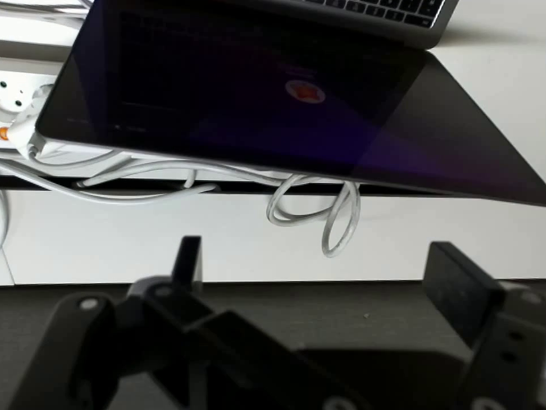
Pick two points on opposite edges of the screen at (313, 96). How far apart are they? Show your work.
Real span: about 29.8 cm
Edge pixels: (67, 62), (491, 121)
Apparent span = sqrt((491 - 67)^2 + (121 - 62)^2) = 428 px
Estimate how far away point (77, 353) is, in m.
0.089
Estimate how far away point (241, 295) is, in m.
0.591
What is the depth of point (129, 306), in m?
0.115
